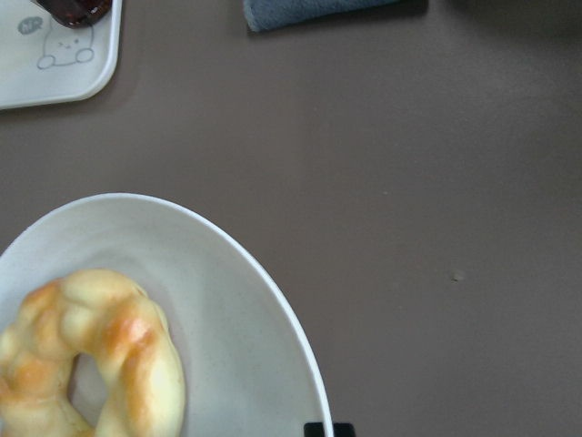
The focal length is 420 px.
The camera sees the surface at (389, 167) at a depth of 26 centimetres.
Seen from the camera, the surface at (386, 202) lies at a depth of 26 centimetres.
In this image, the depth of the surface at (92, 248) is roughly 20 centimetres.
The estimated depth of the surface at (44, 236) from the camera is 20 centimetres.
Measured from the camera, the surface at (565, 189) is 23 centimetres away.
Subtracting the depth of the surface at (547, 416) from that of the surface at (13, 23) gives 16 centimetres.
